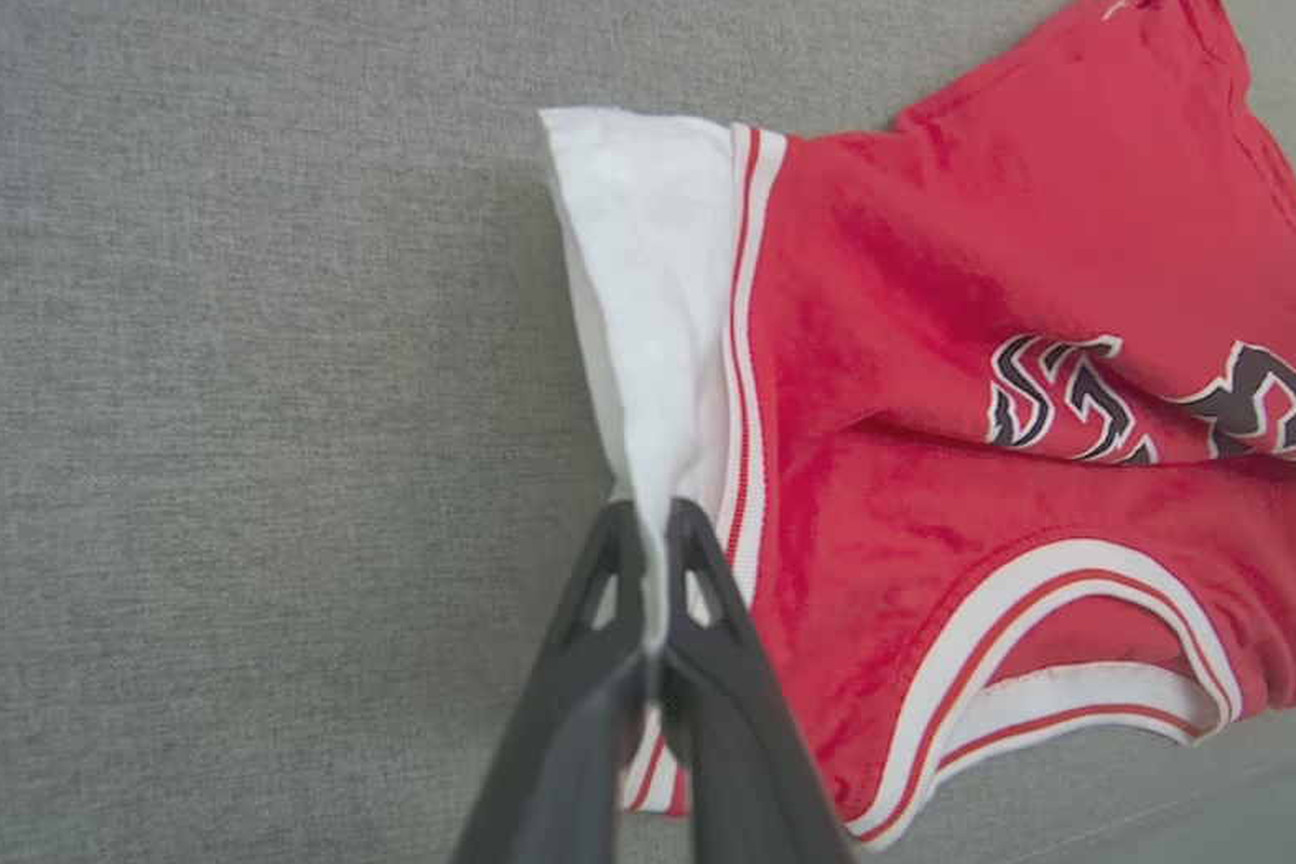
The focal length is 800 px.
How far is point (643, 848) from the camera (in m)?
0.192
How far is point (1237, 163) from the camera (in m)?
0.328
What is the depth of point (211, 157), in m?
0.169
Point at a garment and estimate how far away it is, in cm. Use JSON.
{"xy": [993, 336], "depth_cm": 22.4}
